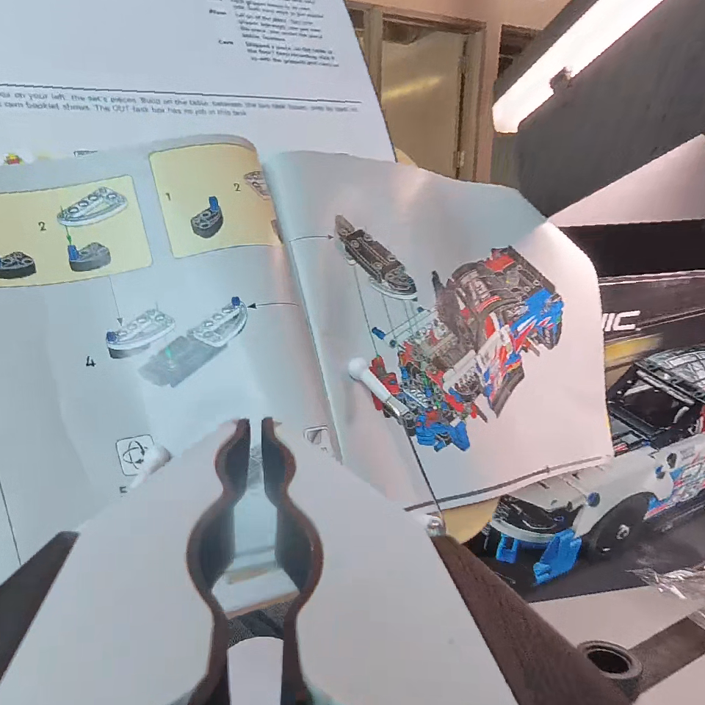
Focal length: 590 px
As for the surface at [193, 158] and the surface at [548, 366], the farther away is the surface at [548, 366].
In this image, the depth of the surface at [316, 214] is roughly 32 cm.
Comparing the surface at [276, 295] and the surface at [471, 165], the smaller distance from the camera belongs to the surface at [276, 295].
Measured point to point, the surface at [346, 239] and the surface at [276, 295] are 6 cm apart.
